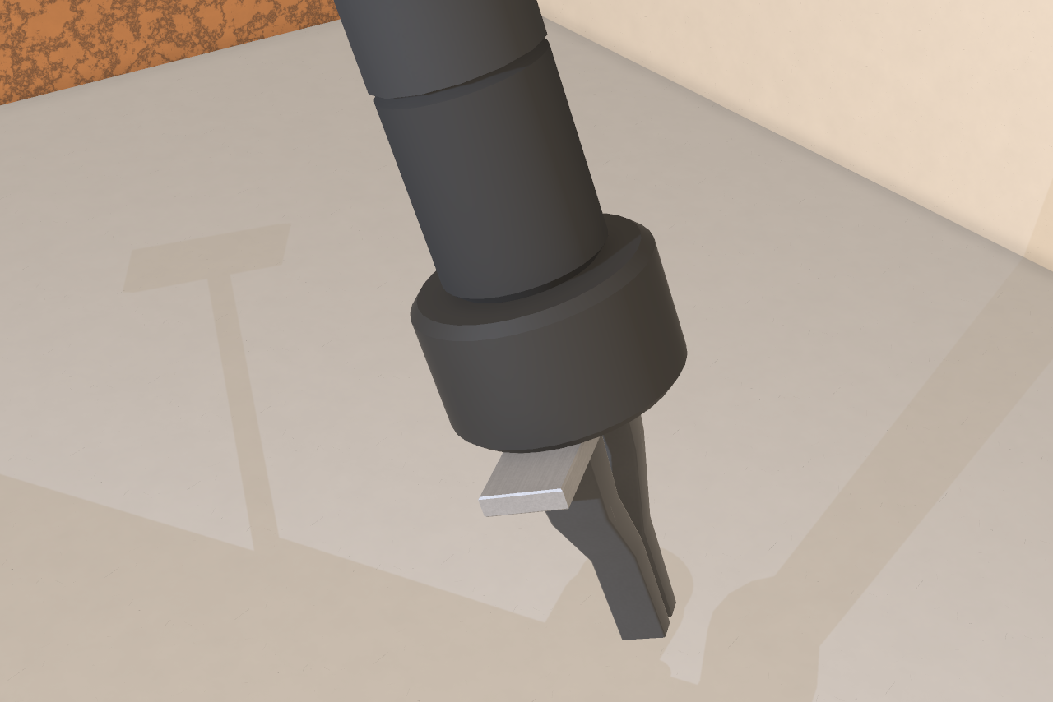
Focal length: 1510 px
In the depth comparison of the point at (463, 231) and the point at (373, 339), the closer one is the point at (463, 231).
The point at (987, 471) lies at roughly 2.6 m from the camera.
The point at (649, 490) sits 2.5 m from the camera.
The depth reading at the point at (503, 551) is 2.4 m.
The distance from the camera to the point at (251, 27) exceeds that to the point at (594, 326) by 3.7 m.
